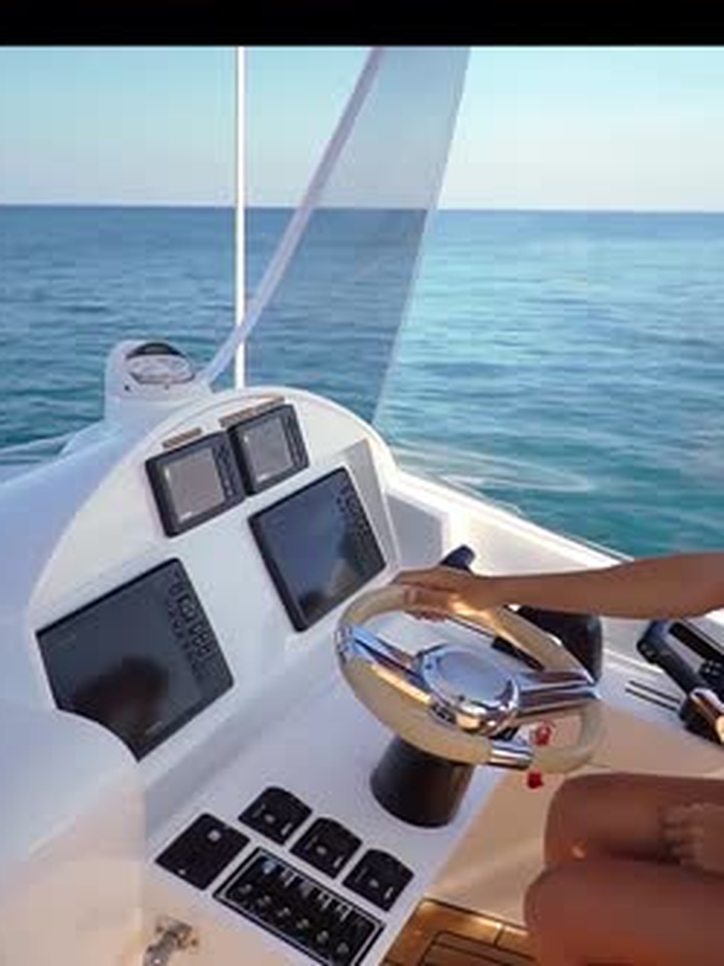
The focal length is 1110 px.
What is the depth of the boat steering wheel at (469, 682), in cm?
115.6
